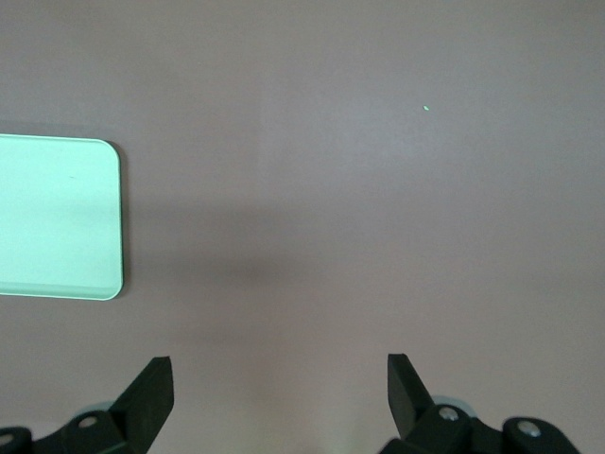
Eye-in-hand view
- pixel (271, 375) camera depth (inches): 25.2
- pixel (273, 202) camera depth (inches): 23.1
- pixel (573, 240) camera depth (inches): 23.0
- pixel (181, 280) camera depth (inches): 24.2
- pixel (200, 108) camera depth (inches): 22.2
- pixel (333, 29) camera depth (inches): 21.2
